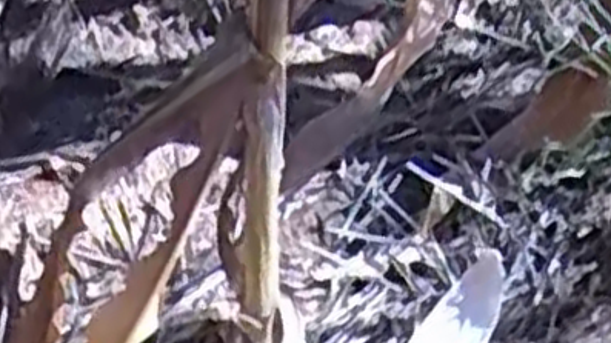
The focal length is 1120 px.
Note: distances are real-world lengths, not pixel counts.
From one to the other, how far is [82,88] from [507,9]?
484mm

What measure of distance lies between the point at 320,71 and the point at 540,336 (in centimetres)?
37.5

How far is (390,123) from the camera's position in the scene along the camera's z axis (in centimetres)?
110.7

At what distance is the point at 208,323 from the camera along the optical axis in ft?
3.038

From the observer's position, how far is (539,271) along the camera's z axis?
98.5 centimetres

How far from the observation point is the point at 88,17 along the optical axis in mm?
1164

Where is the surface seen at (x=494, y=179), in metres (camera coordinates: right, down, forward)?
(0.182, 0.007, 1.070)

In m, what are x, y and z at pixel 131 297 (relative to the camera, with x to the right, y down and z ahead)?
(-0.108, 0.078, 0.699)

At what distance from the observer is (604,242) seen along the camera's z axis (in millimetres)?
1025

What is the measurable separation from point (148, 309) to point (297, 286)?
11.65 inches

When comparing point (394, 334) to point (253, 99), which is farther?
point (394, 334)

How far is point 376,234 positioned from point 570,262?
0.582ft

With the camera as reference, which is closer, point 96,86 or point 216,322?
point 216,322

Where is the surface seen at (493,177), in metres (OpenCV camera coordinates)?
(0.180, 0.006, 1.070)

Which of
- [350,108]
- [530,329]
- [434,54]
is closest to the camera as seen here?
[350,108]

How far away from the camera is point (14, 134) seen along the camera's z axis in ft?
3.539

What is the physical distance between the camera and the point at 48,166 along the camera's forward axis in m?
1.030

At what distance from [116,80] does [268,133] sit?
1.636 ft

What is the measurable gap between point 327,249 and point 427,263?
92 mm

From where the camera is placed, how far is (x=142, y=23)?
3.883 feet

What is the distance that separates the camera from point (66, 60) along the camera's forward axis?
114.1 cm

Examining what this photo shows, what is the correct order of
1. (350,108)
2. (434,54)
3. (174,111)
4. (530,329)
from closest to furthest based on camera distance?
1. (174,111)
2. (350,108)
3. (530,329)
4. (434,54)

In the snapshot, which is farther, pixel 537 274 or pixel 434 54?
pixel 434 54
